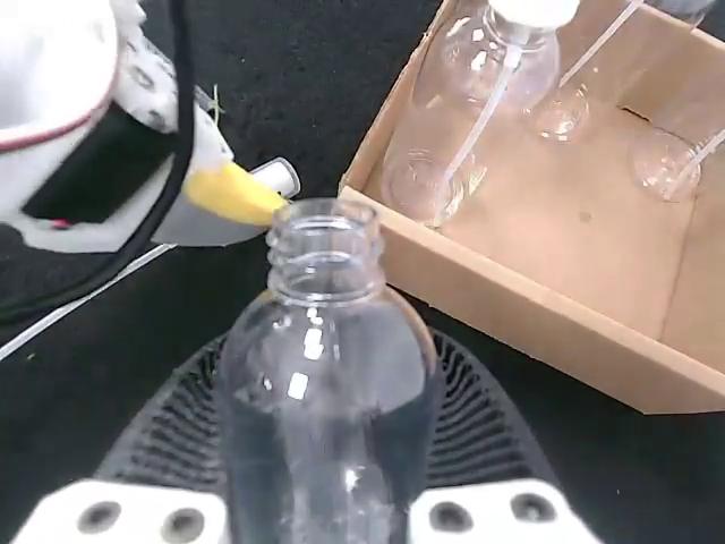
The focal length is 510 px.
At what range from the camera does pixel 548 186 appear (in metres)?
0.240

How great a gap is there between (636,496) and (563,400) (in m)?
0.045

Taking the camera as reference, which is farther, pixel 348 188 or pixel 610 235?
pixel 610 235

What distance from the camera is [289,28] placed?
245 mm

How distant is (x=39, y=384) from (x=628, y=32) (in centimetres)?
27.9

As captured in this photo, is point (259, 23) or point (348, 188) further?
point (259, 23)

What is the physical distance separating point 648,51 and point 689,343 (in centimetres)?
12.8

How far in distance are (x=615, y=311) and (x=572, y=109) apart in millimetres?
102

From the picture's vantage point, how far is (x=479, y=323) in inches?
8.07

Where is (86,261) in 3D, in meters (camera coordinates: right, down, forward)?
(-0.105, -0.002, 0.202)

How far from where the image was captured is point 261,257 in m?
0.211

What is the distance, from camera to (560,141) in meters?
0.249

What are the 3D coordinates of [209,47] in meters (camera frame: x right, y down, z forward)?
(-0.068, -0.101, 0.237)

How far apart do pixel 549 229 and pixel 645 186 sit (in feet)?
0.186

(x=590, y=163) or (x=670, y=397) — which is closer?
(x=670, y=397)

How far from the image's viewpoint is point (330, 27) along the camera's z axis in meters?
0.248

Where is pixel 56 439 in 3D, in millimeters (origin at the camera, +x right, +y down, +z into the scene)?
(-106, 61, 182)

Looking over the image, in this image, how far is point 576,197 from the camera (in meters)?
0.240

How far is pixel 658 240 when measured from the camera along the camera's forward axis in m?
0.238

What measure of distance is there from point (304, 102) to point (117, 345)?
0.426 ft

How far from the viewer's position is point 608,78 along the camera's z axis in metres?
0.248
